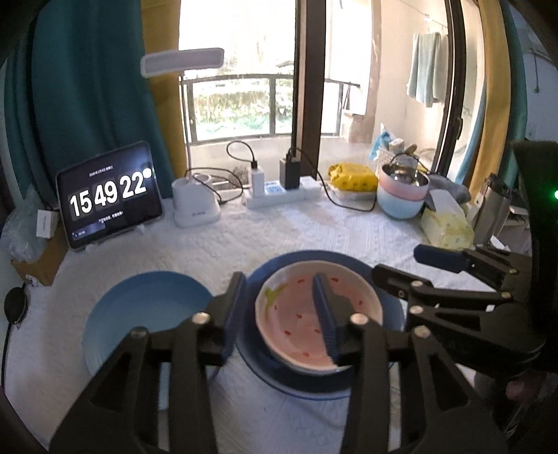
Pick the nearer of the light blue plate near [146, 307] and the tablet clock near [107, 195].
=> The nearer one is the light blue plate.
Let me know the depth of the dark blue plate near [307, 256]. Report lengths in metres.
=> Estimated at 0.237 m.
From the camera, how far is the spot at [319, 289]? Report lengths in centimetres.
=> The spot at [319, 289] sits about 10.4 cm away.
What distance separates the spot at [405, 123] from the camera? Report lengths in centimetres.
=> Depth: 202.1 cm.
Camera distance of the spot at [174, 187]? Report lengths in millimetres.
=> Roughly 406 mm.
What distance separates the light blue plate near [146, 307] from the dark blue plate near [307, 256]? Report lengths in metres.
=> 0.226 m or so.
